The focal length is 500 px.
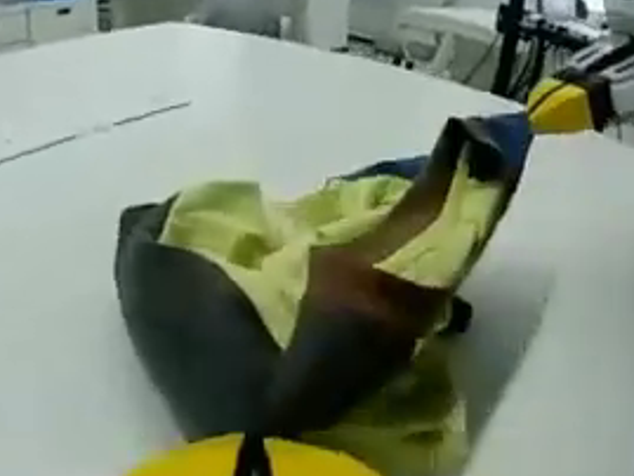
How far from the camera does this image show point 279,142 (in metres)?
0.511

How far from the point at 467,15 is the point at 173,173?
2.441m

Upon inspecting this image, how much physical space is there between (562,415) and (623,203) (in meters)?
0.350

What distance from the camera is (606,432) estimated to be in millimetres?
224

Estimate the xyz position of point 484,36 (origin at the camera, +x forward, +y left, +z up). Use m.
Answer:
(2.040, -0.784, 0.900)

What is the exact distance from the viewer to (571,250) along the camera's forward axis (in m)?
0.381

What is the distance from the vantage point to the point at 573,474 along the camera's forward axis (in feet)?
0.663

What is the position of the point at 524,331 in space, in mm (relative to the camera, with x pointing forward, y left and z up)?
(291, -132, -58)

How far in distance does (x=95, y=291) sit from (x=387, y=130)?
1.309ft

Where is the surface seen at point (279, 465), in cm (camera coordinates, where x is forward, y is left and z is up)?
(10.1, 0.7, -5.0)

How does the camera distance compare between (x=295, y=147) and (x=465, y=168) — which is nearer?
(x=465, y=168)

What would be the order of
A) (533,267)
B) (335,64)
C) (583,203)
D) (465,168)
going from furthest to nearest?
(335,64) → (583,203) → (533,267) → (465,168)

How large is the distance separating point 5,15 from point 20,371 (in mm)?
2311

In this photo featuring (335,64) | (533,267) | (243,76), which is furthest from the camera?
(335,64)

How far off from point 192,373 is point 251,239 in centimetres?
11.1

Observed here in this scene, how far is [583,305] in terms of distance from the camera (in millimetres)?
319

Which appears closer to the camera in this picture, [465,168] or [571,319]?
[465,168]

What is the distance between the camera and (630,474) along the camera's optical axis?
19.9 centimetres

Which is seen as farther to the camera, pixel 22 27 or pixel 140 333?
pixel 22 27

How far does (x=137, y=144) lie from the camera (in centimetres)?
47.7

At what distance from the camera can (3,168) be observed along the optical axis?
1.352 ft

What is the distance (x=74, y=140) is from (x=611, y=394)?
534 millimetres

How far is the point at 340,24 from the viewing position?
14.810 feet
